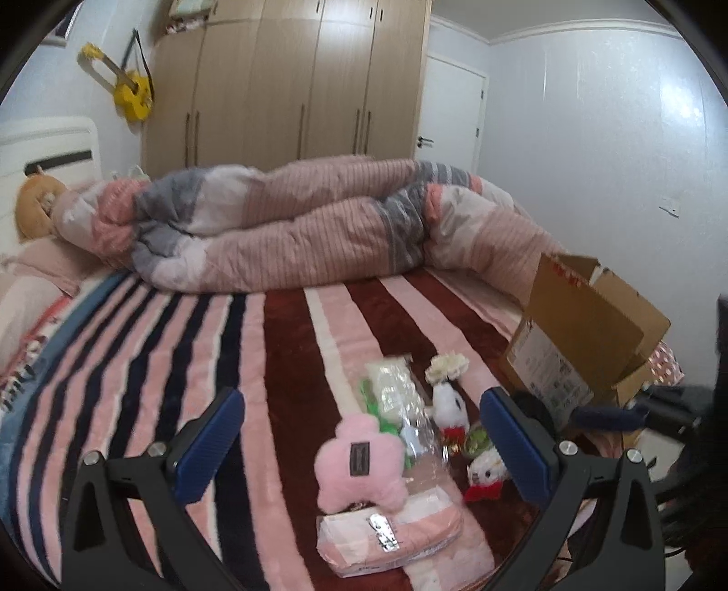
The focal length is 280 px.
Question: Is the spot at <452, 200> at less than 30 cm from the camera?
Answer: no

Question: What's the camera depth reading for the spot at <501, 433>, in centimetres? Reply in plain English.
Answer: The z-distance from the camera to the spot at <501, 433> is 8.7 cm.

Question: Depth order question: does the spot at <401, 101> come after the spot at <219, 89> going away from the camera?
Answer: yes

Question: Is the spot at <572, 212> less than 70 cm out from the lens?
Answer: no

